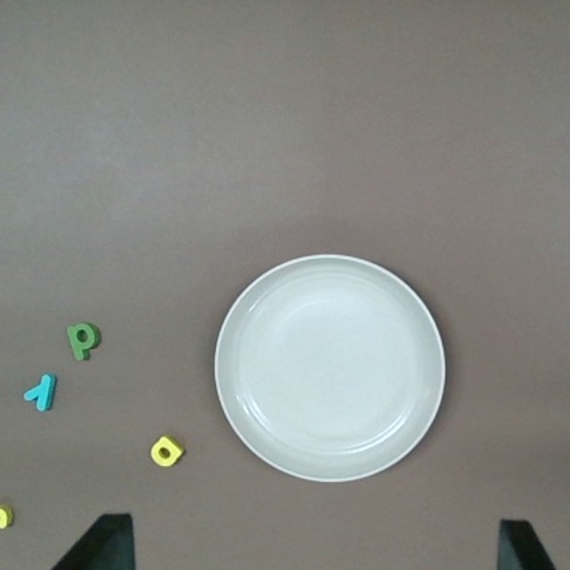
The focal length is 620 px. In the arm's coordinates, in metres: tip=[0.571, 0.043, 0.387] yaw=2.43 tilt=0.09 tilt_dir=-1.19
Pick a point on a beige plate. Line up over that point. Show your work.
Beige plate: at (330, 367)
Spot straight below the gripper: (379, 340)
Gap right in the image ≈ -0.044 m
Gap up in the image ≈ -0.024 m
Image right, in the arm's axes = (cos(yaw), sin(yaw)) = (cos(2.43), sin(2.43)) = (-0.757, 0.653)
Image up, in the arm's axes = (-sin(yaw), cos(yaw)) = (-0.653, -0.757)
Move = gap right × image right + gap up × image up = -0.044 × (-0.757, 0.653) + (-0.024) × (-0.653, -0.757) = (0.049, -0.011) m
Goal = tip + move = (0.571, 0.043) + (0.049, -0.011) = (0.620, 0.032) m
Length of the move = √(0.049² + (-0.011)²) = 0.050 m
Lined up before the move (within 0.02 m)? 0.050 ≥ 0.02, so no
